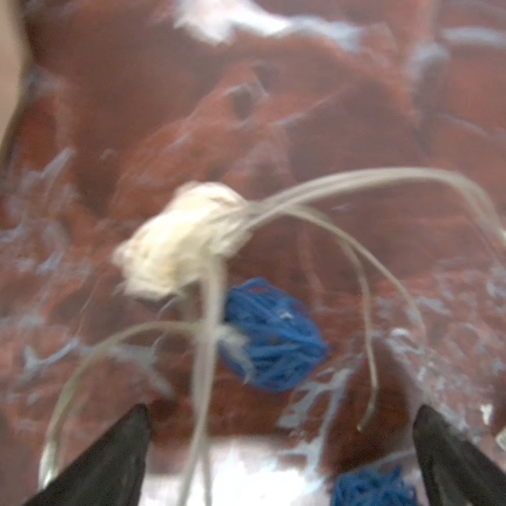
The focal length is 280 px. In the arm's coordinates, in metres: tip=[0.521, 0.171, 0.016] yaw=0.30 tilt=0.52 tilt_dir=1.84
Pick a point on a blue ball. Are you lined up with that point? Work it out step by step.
Blue ball: at (285, 348)
Where the gripper would land: (281, 413)
Error right in the picture ≈ 0.001 m
Error up in the picture ≈ 0.022 m
Picture right, in the arm's axes = (cos(yaw), sin(yaw)) = (cos(0.30), sin(0.30)) = (0.955, 0.296)
Picture up, in the arm's axes = (-sin(yaw), cos(yaw)) = (-0.296, 0.955)
Move = error right × picture right + error up × picture up = 0.001 × (0.955, 0.296) + 0.022 × (-0.296, 0.955) = (-0.006, 0.021) m
Goal = tip + move = (0.521, 0.171) + (-0.006, 0.021) = (0.515, 0.192) m
Distance to move = √((-0.006)² + 0.021²) = 0.022 m
Lined up (within 0.02 m)? 0.022 ≥ 0.02, so no
